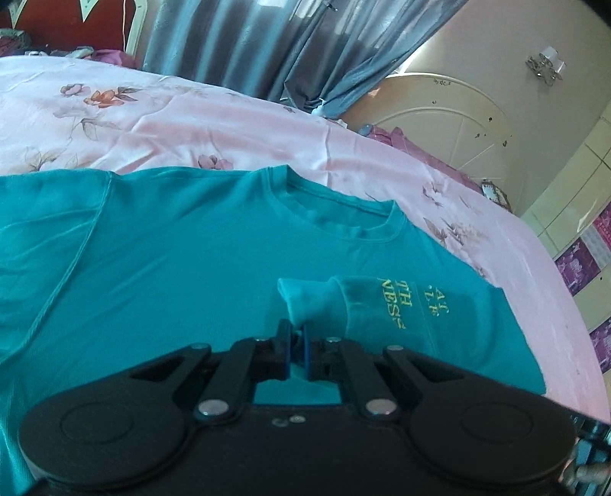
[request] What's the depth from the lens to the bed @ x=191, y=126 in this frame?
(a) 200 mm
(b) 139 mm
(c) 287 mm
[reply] c
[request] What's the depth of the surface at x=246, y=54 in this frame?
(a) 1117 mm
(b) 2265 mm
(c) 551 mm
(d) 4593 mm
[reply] a
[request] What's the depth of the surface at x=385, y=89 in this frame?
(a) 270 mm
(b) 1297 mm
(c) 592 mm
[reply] b
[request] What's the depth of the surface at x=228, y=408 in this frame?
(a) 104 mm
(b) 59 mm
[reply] b
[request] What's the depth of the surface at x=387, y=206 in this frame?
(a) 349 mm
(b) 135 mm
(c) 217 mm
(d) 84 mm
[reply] a
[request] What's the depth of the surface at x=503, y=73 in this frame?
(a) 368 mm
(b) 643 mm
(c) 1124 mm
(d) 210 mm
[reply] c
